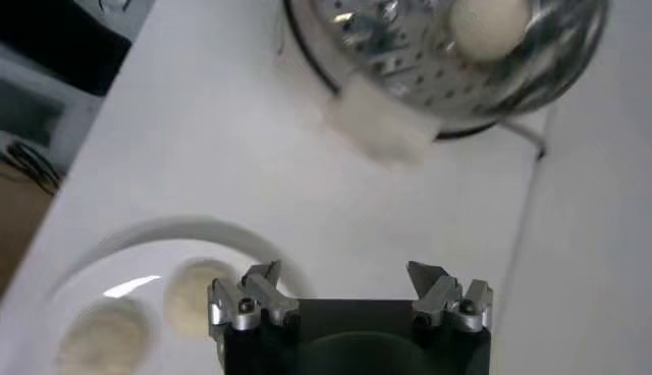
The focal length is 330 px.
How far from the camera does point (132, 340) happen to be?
1.212ft

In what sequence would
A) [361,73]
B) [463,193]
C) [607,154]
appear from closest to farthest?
[361,73], [463,193], [607,154]

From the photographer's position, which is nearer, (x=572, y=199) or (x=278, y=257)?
(x=278, y=257)

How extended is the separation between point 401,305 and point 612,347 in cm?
53.7

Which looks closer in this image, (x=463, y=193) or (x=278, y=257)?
(x=278, y=257)

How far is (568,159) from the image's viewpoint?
50.5 centimetres

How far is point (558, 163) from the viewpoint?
19.76 inches

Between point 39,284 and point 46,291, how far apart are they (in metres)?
0.011

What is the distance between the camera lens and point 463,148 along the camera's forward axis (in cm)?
47.2

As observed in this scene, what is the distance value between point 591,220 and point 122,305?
25.54 inches

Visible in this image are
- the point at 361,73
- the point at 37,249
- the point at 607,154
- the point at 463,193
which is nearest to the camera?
the point at 361,73

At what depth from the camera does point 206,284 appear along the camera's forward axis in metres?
0.388

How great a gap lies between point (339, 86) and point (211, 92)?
0.596 ft

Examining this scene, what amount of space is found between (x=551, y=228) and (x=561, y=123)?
164 mm

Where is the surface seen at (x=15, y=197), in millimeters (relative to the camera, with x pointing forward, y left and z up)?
(933, 885, -23)

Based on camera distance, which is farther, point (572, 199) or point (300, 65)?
point (572, 199)

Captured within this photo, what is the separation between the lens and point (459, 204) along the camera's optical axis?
0.465m

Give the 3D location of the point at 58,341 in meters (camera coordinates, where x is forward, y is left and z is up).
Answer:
(0.354, 0.290, -0.163)

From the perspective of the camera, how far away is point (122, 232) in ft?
1.240

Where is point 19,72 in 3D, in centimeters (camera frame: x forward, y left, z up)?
(80.9, 75.7, 28.3)

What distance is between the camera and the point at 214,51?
0.419 m

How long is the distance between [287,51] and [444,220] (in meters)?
0.310

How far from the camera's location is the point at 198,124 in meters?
0.406
